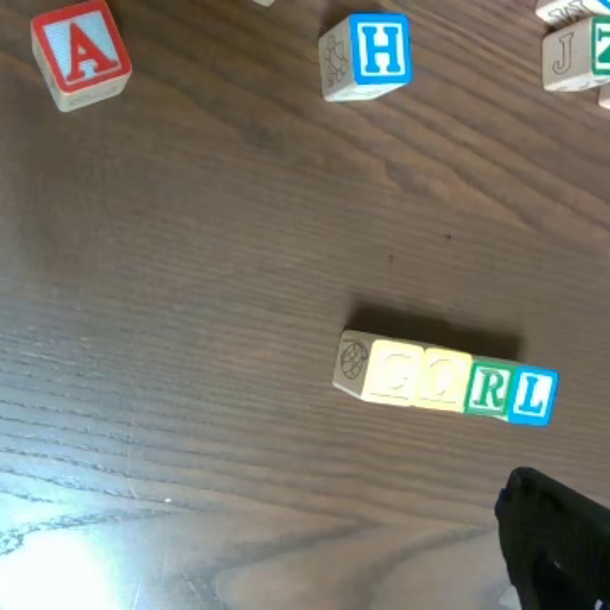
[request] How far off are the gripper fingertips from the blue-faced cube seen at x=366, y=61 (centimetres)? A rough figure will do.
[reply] 21 cm
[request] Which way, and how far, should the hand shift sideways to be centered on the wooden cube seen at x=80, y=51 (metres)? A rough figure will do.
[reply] 0.06 m left
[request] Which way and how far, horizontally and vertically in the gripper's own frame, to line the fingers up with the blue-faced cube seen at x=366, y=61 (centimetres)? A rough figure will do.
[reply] 6 cm right, 6 cm up
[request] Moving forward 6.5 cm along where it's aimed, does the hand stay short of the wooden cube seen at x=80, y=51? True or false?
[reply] true
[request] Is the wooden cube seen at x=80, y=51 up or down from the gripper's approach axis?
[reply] up
